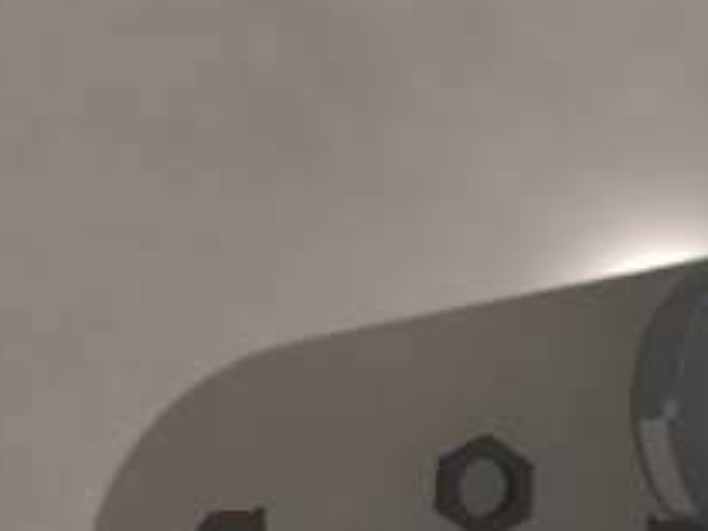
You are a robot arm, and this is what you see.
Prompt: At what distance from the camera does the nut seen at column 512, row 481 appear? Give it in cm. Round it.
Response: 14 cm

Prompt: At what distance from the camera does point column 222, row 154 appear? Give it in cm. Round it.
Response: 14 cm

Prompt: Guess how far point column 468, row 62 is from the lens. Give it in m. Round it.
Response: 0.15 m

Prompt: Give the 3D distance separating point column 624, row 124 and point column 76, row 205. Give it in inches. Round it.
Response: 3 in

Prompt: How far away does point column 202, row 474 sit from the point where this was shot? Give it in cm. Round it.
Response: 14 cm

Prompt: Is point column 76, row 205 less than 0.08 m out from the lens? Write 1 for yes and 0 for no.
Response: 0

